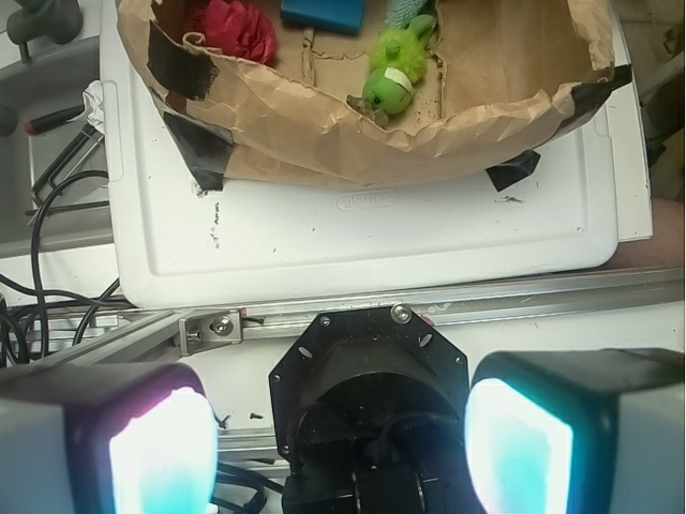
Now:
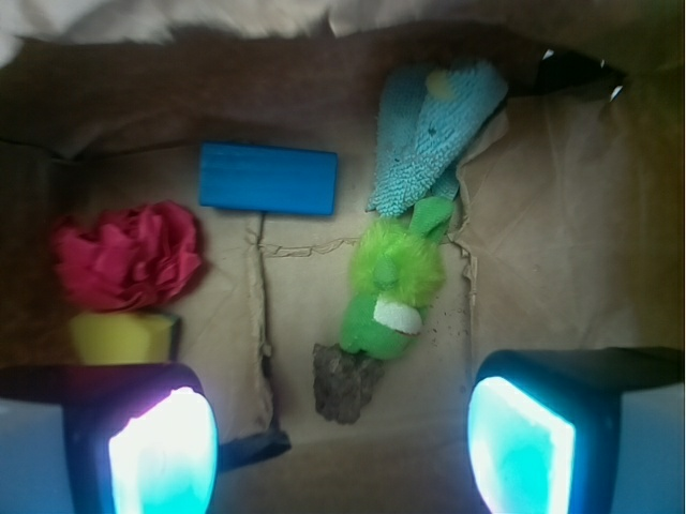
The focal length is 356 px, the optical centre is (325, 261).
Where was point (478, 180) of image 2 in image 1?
[449, 15]
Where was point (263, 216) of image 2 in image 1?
[314, 32]
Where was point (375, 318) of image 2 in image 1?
[385, 76]
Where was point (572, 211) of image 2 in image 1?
[506, 41]
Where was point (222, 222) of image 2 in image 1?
[288, 35]
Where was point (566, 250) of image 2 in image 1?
[502, 66]
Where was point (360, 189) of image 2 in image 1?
[376, 23]
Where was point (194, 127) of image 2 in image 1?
out of view
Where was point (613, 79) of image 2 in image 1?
out of view
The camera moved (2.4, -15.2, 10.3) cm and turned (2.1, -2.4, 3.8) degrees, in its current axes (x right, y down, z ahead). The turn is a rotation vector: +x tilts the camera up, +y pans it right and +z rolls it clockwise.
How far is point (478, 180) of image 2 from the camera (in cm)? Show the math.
Match in image 1: (449, 15)
Lens distortion: too large to triangulate
Depth by eye: about 16.6 cm
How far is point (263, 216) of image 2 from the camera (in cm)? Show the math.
Match in image 1: (314, 32)
Lens distortion: too large to triangulate
Depth by eye: about 18.5 cm
